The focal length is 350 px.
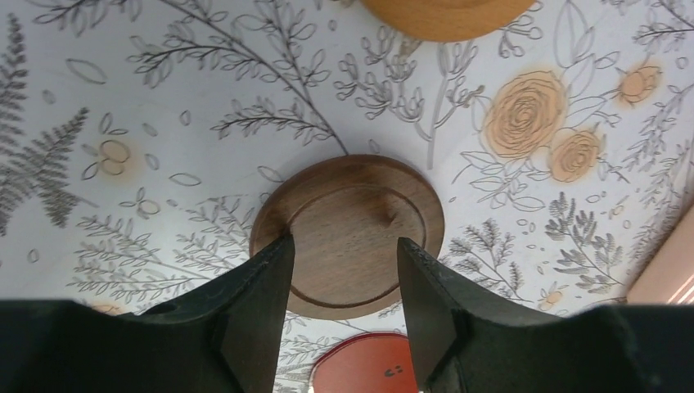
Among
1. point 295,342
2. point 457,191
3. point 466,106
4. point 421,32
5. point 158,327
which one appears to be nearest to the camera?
point 158,327

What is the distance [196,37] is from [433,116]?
9.0cm

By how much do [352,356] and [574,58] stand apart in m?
0.19

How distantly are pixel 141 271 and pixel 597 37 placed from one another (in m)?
0.21

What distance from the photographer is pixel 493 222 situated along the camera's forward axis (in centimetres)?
18.0

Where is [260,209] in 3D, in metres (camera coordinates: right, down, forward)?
(-0.036, 0.004, 0.146)

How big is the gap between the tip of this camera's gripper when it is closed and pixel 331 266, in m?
0.02

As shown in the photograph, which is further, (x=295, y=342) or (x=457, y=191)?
(x=295, y=342)

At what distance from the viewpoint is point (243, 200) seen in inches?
5.62

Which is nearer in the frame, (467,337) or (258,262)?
(467,337)

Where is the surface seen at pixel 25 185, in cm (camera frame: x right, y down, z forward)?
(-11.3, -0.5, 12.2)

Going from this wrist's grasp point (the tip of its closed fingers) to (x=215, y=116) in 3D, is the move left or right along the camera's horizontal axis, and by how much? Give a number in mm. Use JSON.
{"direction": "left", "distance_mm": 45}

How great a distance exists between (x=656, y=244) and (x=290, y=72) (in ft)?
0.81

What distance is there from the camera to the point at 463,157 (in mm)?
155

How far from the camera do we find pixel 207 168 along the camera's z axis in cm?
13.3

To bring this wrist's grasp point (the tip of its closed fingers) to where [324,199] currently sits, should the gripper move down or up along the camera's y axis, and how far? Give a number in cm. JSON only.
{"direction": "up", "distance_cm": 1.9}

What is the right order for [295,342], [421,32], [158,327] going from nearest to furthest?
[158,327]
[421,32]
[295,342]

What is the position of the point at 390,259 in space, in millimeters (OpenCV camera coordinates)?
(20, 27, 164)

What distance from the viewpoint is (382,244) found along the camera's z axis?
0.16 meters

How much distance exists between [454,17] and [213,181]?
0.11 meters

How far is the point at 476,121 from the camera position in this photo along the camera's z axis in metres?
0.15

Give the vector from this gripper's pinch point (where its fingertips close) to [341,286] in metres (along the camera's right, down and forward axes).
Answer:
(-0.001, 0.022, 0.019)

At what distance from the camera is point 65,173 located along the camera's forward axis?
12.3 centimetres

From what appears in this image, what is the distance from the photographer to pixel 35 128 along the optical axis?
0.11 m

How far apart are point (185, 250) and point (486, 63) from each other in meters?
0.14

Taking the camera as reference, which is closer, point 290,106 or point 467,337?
point 467,337

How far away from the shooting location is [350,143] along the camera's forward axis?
0.14m
